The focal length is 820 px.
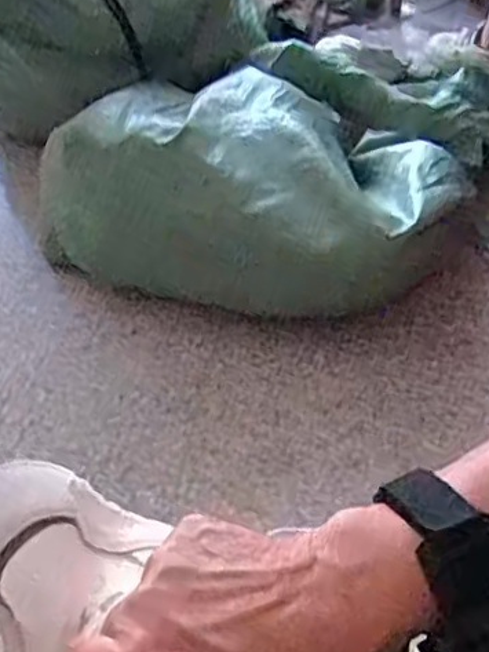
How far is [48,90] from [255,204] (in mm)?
528

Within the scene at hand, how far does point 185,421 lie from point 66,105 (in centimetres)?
63.1

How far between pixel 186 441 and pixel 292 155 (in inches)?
16.51

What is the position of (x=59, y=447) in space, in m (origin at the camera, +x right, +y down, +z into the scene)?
(-0.252, 0.165, 1.148)

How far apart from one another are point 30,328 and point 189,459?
38.0 centimetres

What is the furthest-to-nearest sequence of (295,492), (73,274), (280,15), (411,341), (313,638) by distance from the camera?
(280,15) → (73,274) → (411,341) → (295,492) → (313,638)

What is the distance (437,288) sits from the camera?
118.9cm

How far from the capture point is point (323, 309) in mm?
1231

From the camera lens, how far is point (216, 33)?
1.354m

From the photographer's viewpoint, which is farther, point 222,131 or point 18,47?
point 18,47

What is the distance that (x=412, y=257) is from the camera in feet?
3.760

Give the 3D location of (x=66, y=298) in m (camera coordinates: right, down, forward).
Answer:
(-0.285, -0.045, 1.332)

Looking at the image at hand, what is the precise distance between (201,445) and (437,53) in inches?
35.94

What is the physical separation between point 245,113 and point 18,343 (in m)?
0.500

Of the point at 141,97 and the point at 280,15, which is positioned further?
the point at 280,15

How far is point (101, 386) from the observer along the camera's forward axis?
1.203m

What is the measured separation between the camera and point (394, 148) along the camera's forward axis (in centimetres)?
123.5

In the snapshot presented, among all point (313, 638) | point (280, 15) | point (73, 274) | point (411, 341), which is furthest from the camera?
point (280, 15)

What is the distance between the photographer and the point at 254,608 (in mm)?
320

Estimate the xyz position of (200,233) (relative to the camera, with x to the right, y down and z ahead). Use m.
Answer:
(-0.064, -0.135, 1.196)

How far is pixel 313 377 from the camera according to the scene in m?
1.152

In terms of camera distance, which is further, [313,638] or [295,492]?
[295,492]

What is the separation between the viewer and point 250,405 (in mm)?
1139
